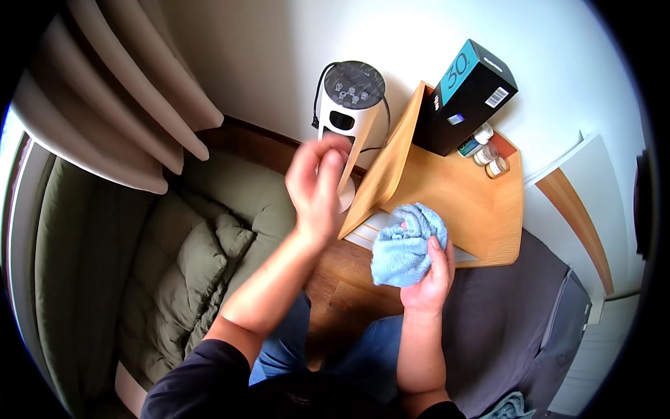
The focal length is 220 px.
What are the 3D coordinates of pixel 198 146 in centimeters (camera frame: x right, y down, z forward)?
(-36.6, -17.1, 53.1)

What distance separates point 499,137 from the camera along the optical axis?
38.0 centimetres

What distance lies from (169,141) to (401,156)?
2.182ft

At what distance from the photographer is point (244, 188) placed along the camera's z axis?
0.708 m

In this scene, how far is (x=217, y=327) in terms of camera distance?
0.269 meters

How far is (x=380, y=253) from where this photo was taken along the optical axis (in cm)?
28.2

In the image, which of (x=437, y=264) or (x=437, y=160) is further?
(x=437, y=160)

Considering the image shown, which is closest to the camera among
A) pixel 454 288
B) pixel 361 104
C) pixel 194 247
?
pixel 361 104

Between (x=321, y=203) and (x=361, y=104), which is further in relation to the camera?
(x=361, y=104)

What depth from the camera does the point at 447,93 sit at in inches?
11.57

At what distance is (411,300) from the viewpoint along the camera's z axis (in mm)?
285

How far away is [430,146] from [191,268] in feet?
2.467

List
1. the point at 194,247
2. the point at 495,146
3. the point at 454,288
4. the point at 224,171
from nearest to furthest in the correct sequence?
the point at 495,146
the point at 454,288
the point at 194,247
the point at 224,171

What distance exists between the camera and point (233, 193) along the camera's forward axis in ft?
2.317

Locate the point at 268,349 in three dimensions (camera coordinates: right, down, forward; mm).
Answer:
(-113, 290, 351)

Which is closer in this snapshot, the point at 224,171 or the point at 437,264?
the point at 437,264

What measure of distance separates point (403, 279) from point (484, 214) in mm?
305

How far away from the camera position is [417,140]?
0.424 meters

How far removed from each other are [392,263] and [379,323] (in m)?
0.356

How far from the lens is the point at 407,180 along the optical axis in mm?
427

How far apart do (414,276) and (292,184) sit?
0.662ft

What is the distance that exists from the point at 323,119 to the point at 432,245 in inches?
13.66

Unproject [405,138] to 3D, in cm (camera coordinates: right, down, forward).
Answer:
(13.8, -11.3, 33.6)
